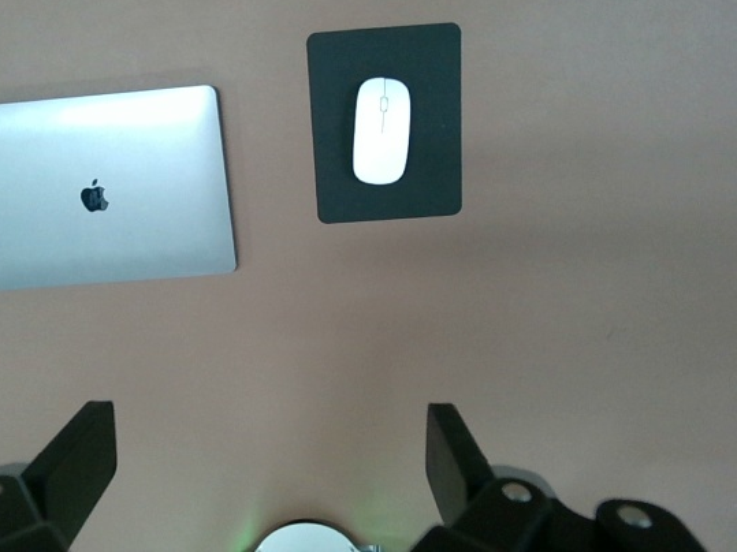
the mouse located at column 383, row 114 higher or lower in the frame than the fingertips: higher
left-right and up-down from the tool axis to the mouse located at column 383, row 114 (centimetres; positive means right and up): +9.3, +14.9
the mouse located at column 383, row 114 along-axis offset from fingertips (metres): 0.407
